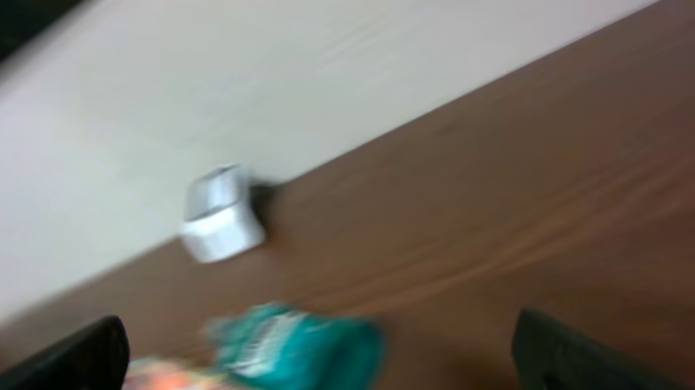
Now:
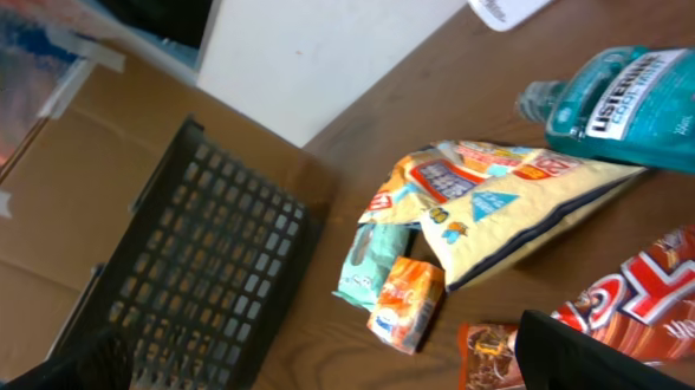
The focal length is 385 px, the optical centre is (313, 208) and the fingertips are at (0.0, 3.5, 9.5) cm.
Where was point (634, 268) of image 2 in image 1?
out of view
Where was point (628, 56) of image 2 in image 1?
[266, 313]
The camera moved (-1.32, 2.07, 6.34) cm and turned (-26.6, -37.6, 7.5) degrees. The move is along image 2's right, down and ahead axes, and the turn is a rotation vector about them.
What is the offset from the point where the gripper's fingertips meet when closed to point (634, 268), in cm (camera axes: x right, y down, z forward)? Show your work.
Same point in image 1: out of view, so can't triangulate
Depth ≈ 16.6 cm
Right of the camera ≈ 14.0 cm
Down from the camera ≈ 2.6 cm
From the fingertips = (right, down, depth) − fingertips = (14.0, 2.6, 16.6) − (0.0, 3.5, 9.5) = (14.0, -0.9, 7.1) cm
Would closing now pinch that exact spot? no
